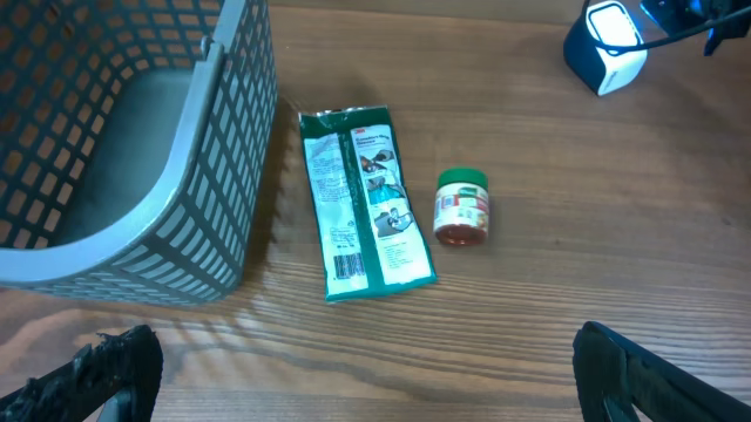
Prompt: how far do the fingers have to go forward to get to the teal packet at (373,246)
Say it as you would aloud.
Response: fourteen inches

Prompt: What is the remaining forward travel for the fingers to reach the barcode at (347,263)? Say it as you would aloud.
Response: thirteen inches

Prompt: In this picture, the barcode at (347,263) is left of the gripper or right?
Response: left

